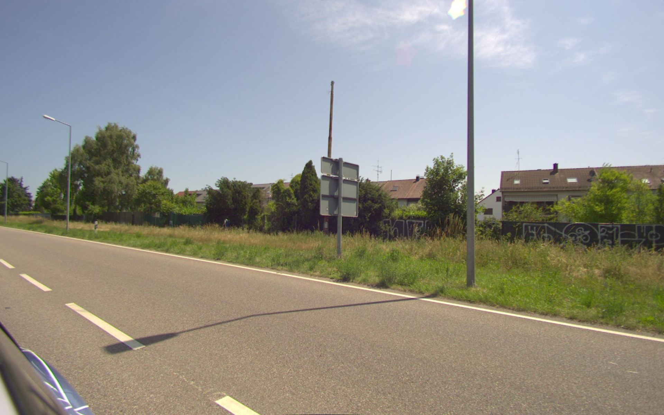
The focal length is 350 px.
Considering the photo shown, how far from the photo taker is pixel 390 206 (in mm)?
21770

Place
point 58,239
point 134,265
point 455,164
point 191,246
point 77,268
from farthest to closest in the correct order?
point 58,239, point 455,164, point 191,246, point 134,265, point 77,268

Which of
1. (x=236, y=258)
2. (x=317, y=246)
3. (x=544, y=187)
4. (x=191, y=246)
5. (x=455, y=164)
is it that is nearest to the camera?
(x=236, y=258)

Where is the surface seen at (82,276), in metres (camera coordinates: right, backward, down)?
(-5.85, -8.27, 1.64)

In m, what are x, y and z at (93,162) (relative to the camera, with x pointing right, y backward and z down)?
(-34.69, -51.29, -6.41)

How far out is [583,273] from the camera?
796 cm

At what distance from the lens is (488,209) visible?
62.7 feet

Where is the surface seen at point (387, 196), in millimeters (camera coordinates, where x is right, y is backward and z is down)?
(3695, -21196, -594)

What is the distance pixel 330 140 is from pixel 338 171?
40.5 ft

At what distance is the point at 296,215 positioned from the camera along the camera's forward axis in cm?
2468

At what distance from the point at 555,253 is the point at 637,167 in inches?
2102

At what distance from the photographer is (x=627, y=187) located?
847 inches

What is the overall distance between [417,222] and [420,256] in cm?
959

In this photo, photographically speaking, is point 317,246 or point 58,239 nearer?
point 317,246

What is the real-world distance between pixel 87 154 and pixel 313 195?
143 ft

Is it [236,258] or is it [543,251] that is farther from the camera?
[236,258]

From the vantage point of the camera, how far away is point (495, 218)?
914 inches

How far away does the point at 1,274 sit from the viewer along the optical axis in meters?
8.86

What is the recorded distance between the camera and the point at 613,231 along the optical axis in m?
17.5

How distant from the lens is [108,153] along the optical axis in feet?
163

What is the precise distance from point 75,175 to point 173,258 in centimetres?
4697

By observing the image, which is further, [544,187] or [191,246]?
[544,187]

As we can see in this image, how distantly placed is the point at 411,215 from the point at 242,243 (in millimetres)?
11145
